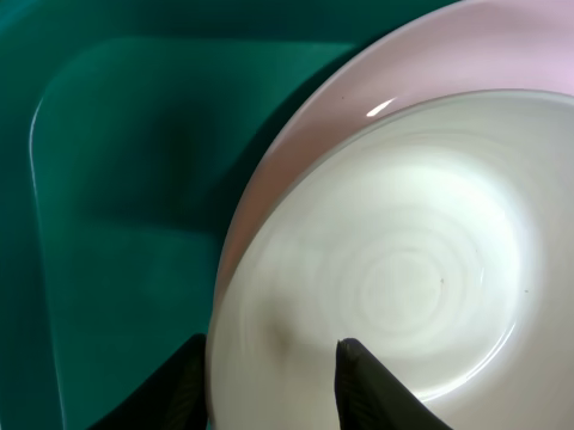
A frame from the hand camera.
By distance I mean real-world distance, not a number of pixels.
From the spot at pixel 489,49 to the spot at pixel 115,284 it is 133 millimeters.
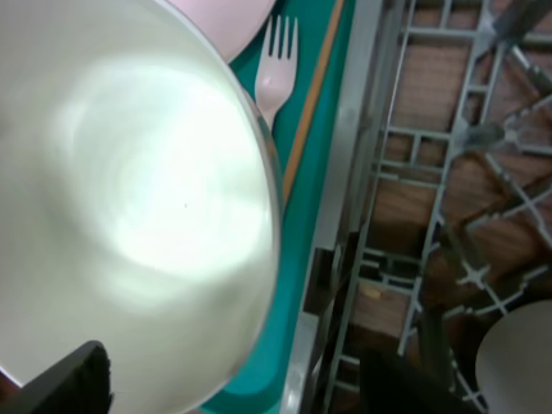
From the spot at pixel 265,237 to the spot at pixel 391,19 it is 121 millimeters.
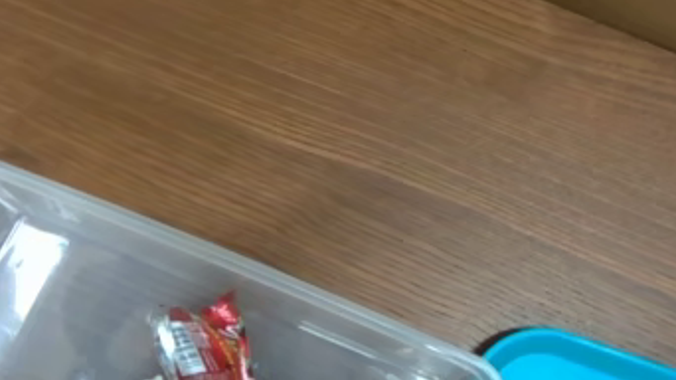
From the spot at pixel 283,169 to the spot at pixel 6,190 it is 166 millimeters.
